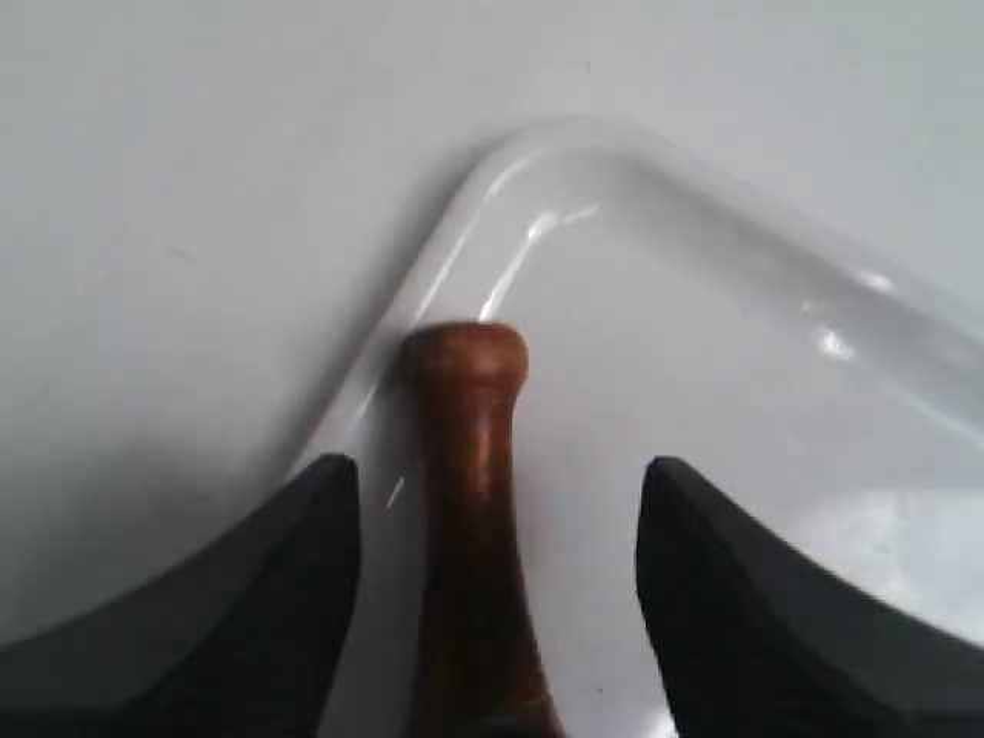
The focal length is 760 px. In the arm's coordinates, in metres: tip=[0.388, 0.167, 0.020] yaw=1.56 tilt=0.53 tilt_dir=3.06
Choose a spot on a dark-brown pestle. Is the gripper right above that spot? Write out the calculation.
Dark-brown pestle: at (471, 521)
Spot straight below the gripper: (496, 546)
Gap right in the picture ≈ -0.005 m
Gap up in the picture ≈ 0.004 m
Picture right, in the arm's axes = (cos(yaw), sin(yaw)) = (cos(1.56), sin(1.56)) = (0.011, 1.000)
Picture up, in the arm's axes = (-sin(yaw), cos(yaw)) = (-1.000, 0.011)
Move = gap right * picture right + gap up * picture up = -0.005 * (0.011, 1.000) + 0.004 * (-1.000, 0.011) = (-0.004, -0.005) m
New position = tip + move = (0.388, 0.167) + (-0.004, -0.005) = (0.384, 0.162) m
Distance to move = sqrt((-0.004)^2 + (-0.005)^2) = 0.006 m
Lined up (within 0.02 m)? 0.006 < 0.02, so yes
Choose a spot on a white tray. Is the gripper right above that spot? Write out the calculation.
White tray: at (723, 308)
Spot straight below the gripper: (496, 546)
Gap right in the picture ≈ 0.049 m
Gap up in the picture ≈ 0.048 m
Picture right, in the arm's axes = (cos(yaw), sin(yaw)) = (cos(1.56), sin(1.56)) = (0.011, 1.000)
Picture up, in the arm's axes = (-sin(yaw), cos(yaw)) = (-1.000, 0.011)
Move = gap right * picture right + gap up * picture up = 0.049 * (0.011, 1.000) + 0.048 * (-1.000, 0.011) = (-0.047, 0.050) m
New position = tip + move = (0.388, 0.167) + (-0.047, 0.050) = (0.341, 0.217) m
Distance to move = sqrt((-0.047)^2 + 0.050^2) = 0.069 m
Lined up (within 0.02 m)? 0.069 >= 0.02, so no
